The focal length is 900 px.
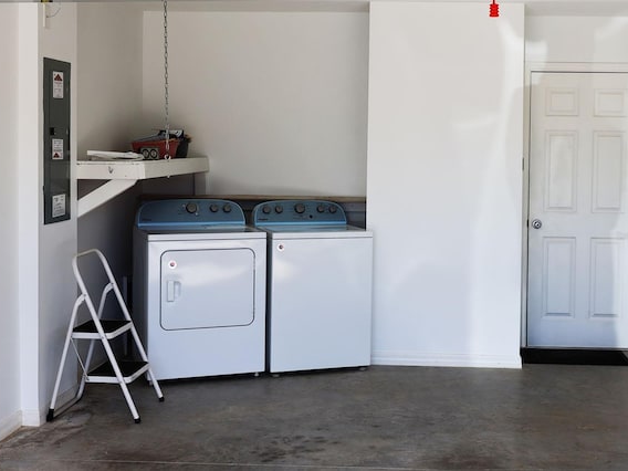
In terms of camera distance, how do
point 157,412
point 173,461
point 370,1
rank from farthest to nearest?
point 370,1
point 157,412
point 173,461

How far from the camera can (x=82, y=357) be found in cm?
565

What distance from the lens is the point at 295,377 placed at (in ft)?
19.5

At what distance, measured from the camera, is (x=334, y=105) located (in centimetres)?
694

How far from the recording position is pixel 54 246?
4.91 m

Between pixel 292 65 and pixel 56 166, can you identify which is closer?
pixel 56 166

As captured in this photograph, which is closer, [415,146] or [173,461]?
[173,461]

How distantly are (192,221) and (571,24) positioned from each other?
3.11 meters

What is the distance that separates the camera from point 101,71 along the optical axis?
600 cm

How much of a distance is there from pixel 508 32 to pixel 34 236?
3.44m

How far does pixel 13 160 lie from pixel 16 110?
26 cm

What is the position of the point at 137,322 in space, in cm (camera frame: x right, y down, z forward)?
(-118, 58, 605)

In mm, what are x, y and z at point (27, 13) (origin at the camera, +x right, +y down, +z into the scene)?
(-1464, -1131, 4594)

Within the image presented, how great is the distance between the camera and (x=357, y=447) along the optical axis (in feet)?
14.9

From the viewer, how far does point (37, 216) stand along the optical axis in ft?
15.3

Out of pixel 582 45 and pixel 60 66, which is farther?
pixel 582 45

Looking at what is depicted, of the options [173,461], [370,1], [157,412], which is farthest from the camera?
[370,1]

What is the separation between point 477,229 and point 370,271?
0.81 meters

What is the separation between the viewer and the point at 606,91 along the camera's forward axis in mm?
6760

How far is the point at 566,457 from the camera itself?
174 inches

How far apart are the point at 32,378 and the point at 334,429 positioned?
5.29ft

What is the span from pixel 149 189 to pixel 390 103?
2.04m

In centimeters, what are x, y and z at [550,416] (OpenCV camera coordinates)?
(133, 102, 511)
